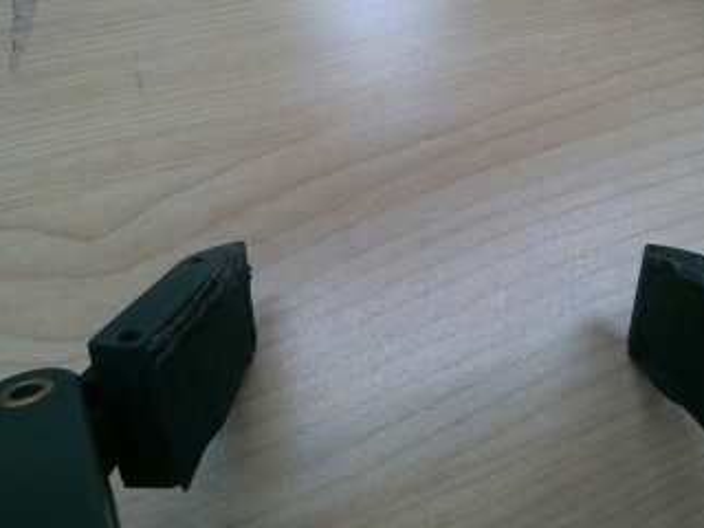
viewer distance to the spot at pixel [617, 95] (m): 0.125
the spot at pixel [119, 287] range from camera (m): 0.111
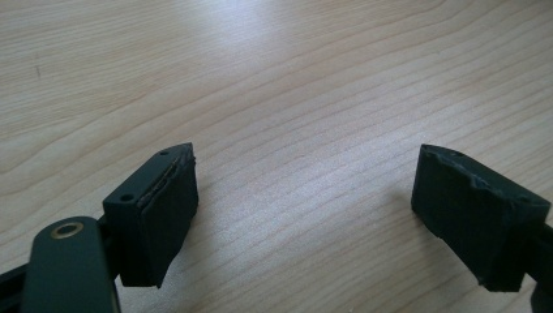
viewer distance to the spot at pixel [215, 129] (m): 0.115
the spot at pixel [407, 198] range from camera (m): 0.102
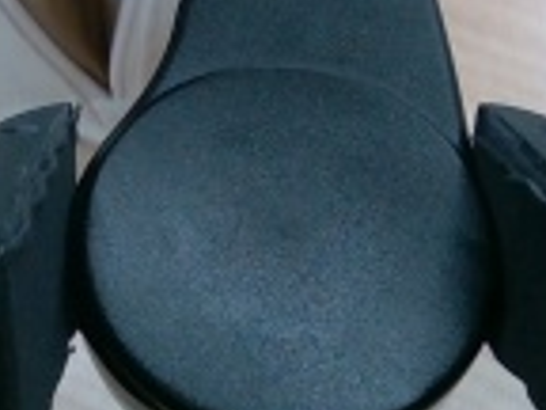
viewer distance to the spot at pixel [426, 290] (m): 0.084
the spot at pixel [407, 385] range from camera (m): 0.081
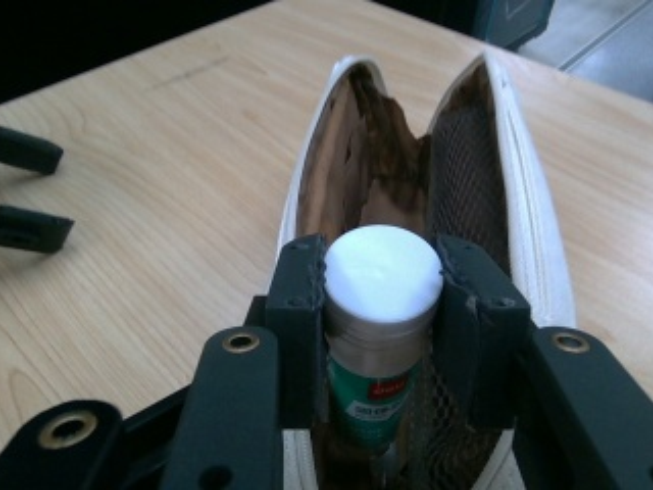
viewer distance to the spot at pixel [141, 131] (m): 0.355
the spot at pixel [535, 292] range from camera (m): 0.117
